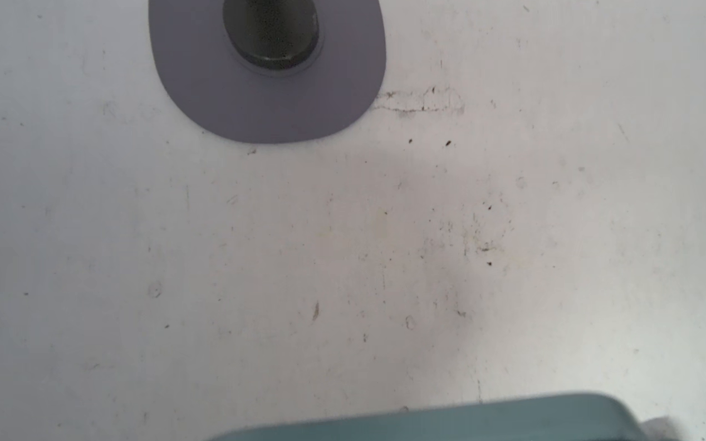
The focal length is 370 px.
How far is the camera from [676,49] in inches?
6.37

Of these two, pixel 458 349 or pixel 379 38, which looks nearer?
pixel 458 349

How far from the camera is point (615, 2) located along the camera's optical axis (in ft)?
0.540

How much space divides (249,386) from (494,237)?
105 millimetres

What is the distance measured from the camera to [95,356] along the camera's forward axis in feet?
0.441

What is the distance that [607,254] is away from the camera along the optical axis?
0.472 feet

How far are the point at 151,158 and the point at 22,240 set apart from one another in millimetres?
45

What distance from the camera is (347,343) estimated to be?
136mm

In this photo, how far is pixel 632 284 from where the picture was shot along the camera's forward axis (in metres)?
0.142

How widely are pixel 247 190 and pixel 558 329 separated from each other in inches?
5.12

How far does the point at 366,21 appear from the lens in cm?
15.7

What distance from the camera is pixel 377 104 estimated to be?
0.499ft

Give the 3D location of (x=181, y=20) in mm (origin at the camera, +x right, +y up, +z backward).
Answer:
(-60, 68, -155)

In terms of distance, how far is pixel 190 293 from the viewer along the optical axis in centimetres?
13.8

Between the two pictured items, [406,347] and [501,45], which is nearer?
[406,347]

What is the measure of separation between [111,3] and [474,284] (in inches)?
6.44

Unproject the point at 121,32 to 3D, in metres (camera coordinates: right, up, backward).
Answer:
(-0.080, 0.062, -0.154)

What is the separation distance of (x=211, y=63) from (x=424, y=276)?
10.9 cm

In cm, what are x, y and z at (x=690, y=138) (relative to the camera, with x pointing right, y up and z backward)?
(15.7, 3.7, -15.4)

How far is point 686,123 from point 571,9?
7.3 cm
